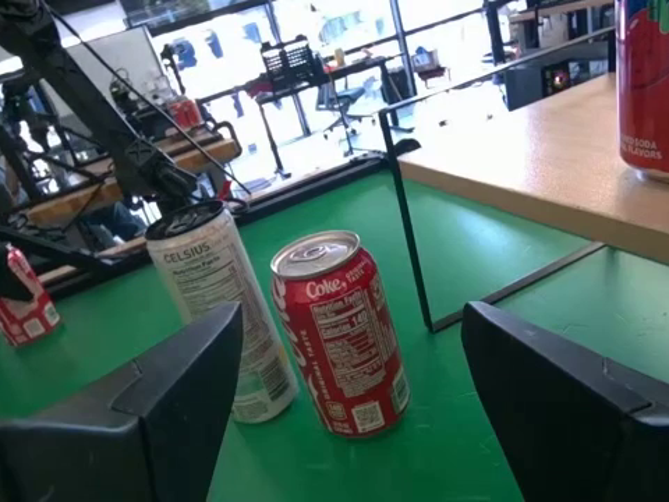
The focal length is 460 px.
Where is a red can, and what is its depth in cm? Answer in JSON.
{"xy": [328, 292], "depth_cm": 25.3}
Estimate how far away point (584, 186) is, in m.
0.185
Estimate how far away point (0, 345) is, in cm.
61.5
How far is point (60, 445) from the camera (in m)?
0.042
